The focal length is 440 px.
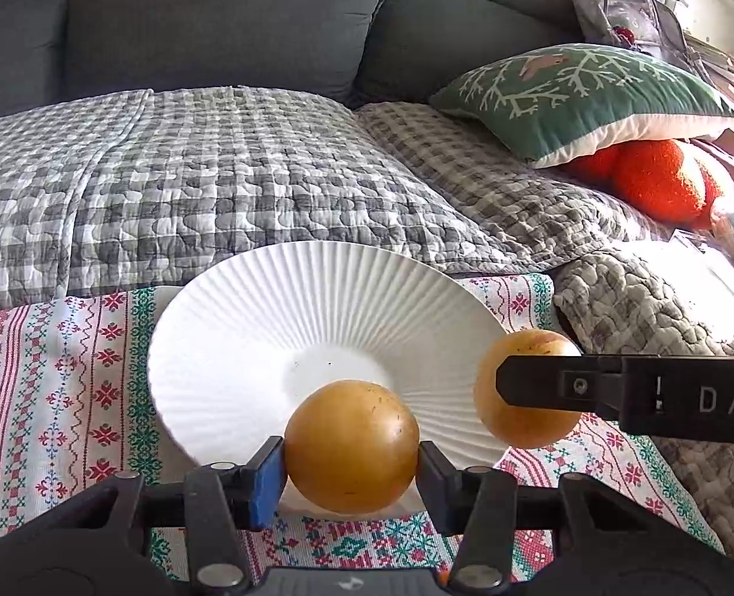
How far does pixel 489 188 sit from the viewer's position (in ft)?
1.51

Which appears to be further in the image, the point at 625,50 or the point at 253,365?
the point at 625,50

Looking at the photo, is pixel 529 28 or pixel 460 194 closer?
pixel 460 194

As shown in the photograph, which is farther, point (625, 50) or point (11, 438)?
point (625, 50)

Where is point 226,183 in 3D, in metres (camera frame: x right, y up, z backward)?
(-0.114, 0.097, -0.341)

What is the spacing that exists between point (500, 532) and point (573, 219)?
384mm

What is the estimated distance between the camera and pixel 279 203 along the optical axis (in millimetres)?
339

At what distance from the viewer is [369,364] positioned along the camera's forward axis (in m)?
0.28

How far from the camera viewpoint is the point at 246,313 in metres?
0.27

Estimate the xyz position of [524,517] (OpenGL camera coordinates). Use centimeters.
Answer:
(3.8, -5.0, -8.9)

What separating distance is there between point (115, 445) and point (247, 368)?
89mm

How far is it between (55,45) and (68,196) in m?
0.58

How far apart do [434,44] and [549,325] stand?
0.64m

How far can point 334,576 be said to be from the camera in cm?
5.8

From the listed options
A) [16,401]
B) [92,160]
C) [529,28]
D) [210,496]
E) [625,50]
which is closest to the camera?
[210,496]

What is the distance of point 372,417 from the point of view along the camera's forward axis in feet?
0.45

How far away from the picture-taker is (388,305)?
30.1 centimetres

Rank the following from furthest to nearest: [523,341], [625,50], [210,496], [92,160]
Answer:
1. [625,50]
2. [92,160]
3. [523,341]
4. [210,496]

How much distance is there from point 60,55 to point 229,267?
703 millimetres

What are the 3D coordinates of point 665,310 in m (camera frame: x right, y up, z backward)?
(0.247, -0.004, -0.304)

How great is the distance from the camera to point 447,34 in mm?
732

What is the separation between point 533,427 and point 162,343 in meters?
0.19

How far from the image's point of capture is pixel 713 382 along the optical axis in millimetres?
65
